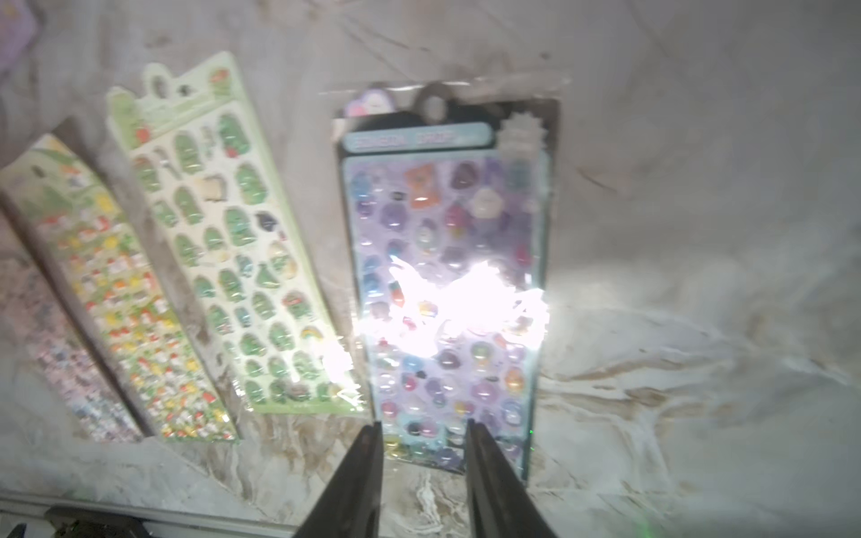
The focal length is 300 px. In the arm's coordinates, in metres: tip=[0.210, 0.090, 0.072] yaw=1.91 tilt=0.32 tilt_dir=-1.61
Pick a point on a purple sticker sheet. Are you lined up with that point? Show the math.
Purple sticker sheet: at (91, 406)
Spot straight below the gripper: (462, 332)
Error right in the image ≈ -0.345 m
Error up in the image ≈ -0.134 m
Image right, in the arm's axes = (cos(yaw), sin(yaw)) = (cos(1.91), sin(1.91)) = (-0.333, 0.943)
Image up, in the arm's axes = (-sin(yaw), cos(yaw)) = (-0.943, -0.333)
Move = error right · image right + error up · image up = -0.345 · (-0.333, 0.943) + (-0.134) · (-0.943, -0.333) = (0.241, -0.281) m
Goal = tip + move = (0.210, 0.090) + (0.241, -0.281) = (0.451, -0.191) m
Distance to move = √(0.241² + (-0.281)²) = 0.370 m
Lined up (within 0.02 m)? 0.370 ≥ 0.02, so no
